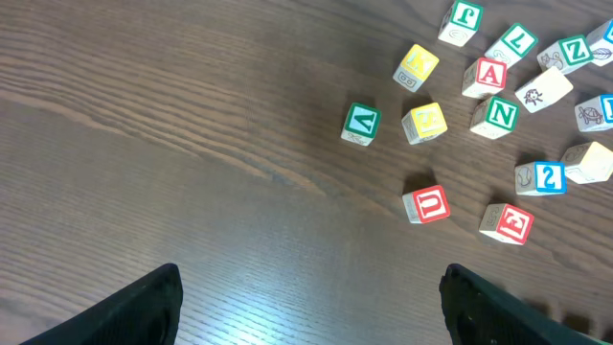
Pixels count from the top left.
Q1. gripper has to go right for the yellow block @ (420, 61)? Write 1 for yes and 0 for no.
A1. 1

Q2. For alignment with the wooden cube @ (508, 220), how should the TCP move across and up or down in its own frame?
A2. right 187 millimetres, then down 95 millimetres

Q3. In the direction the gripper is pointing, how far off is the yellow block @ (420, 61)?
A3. 258 millimetres

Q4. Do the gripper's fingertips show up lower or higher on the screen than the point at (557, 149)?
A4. lower

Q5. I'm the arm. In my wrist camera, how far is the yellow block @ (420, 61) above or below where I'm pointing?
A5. up 35 millimetres

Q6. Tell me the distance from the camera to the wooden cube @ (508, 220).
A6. 289 millimetres

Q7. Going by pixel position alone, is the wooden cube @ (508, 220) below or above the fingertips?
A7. above

